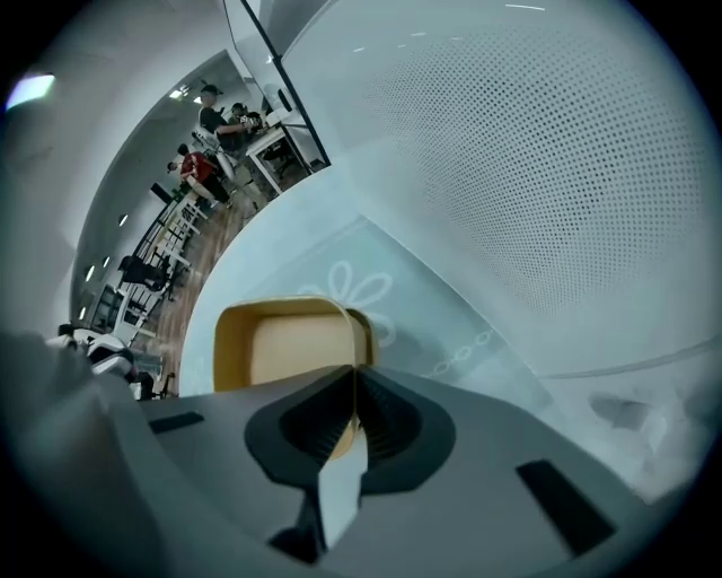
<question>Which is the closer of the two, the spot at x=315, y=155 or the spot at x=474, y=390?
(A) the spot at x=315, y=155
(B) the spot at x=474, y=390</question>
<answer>B</answer>
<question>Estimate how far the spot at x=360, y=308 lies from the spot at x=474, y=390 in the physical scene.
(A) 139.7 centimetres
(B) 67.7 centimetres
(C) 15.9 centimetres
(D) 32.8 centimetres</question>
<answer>C</answer>
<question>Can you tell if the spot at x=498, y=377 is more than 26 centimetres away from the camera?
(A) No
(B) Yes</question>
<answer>A</answer>
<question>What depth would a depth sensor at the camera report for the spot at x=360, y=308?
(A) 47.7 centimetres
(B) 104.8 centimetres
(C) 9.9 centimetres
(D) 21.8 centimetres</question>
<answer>D</answer>
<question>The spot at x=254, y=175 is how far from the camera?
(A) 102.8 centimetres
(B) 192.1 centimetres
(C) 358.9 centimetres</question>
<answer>B</answer>
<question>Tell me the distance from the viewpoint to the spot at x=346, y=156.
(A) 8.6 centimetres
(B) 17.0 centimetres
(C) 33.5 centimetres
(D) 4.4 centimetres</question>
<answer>B</answer>
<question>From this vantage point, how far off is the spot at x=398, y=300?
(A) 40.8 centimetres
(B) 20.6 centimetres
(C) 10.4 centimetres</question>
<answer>B</answer>
